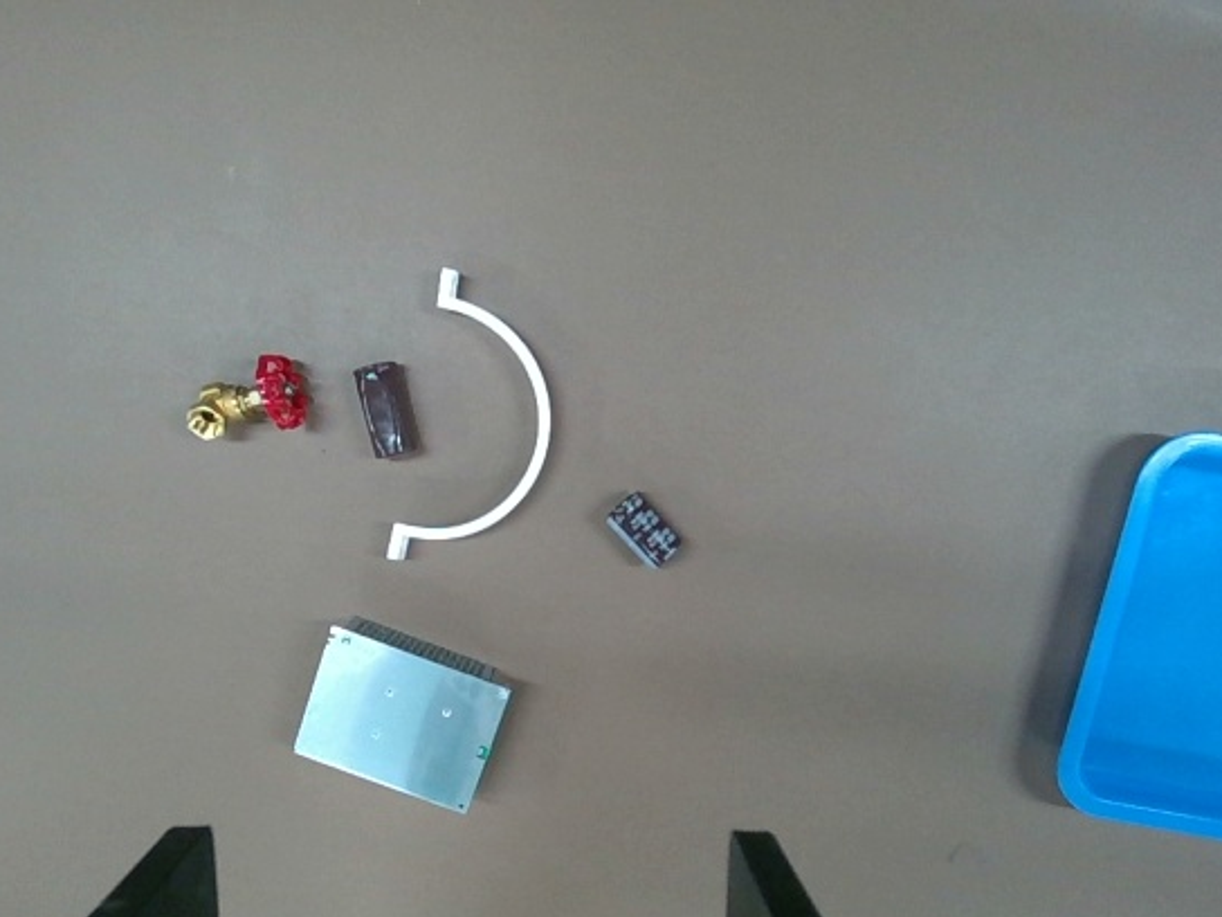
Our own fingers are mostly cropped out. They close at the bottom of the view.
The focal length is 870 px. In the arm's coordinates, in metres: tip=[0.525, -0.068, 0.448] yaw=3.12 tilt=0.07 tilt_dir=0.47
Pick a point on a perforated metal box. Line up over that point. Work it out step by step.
Perforated metal box: at (400, 713)
Going straight down, the gripper lands at: (552, 558)
Error right in the picture ≈ -0.106 m
Error up in the picture ≈ -0.102 m
Picture right, in the arm's axes = (cos(yaw), sin(yaw)) = (cos(3.12), sin(3.12)) = (-1.000, 0.022)
Picture up, in the arm's axes = (-sin(yaw), cos(yaw)) = (-0.022, -1.000)
Move = error right × picture right + error up × picture up = -0.106 × (-1.000, 0.022) + (-0.102) × (-0.022, -1.000) = (0.108, 0.100) m
New position = tip + move = (0.525, -0.068) + (0.108, 0.100) = (0.633, 0.032) m
Length of the move = √(0.108² + 0.100²) = 0.147 m
Lined up to begin with (within 0.02 m)? 0.147 ≥ 0.02, so no
